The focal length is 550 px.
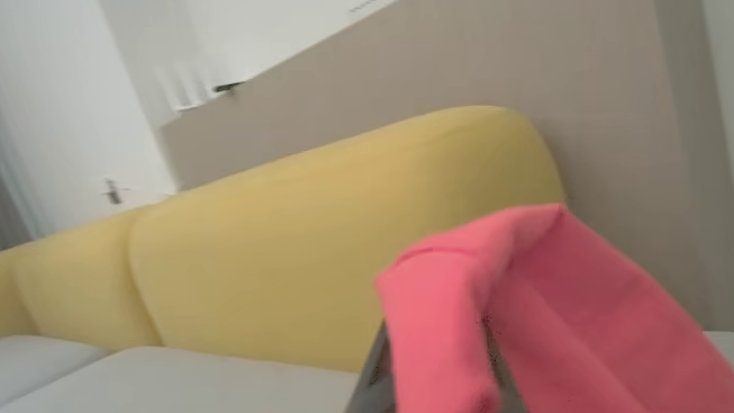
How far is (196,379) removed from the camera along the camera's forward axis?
1.005 meters

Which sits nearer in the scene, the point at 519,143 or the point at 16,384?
the point at 519,143

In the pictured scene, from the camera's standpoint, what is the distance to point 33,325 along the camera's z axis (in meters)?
2.367

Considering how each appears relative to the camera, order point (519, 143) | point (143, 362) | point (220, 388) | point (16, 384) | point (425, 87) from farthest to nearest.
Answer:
point (16, 384)
point (143, 362)
point (425, 87)
point (220, 388)
point (519, 143)

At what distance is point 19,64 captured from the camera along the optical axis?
2.428 metres

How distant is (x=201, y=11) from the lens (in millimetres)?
1909

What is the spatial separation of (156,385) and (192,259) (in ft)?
0.967

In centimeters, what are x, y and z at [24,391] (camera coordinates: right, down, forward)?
(-82.9, 45.0, 138.4)

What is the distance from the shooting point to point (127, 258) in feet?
5.007

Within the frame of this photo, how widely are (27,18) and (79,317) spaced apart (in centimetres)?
113.8

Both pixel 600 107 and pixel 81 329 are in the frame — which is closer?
pixel 600 107

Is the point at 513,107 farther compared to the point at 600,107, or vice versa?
the point at 513,107

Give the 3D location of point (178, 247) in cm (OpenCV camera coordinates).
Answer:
(-41.4, 9.3, 127.4)

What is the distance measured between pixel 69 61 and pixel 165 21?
431 millimetres

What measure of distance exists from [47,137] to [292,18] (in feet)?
4.737

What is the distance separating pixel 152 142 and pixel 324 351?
1.152m

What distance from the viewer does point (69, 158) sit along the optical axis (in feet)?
7.858

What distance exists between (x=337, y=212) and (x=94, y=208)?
190.5 cm

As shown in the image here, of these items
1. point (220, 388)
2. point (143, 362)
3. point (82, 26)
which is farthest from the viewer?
point (82, 26)

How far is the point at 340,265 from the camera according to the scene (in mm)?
857

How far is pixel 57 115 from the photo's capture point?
2.321 m

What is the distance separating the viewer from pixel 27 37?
225.6 centimetres

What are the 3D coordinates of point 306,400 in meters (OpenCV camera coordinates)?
(-0.085, 0.275, 0.774)
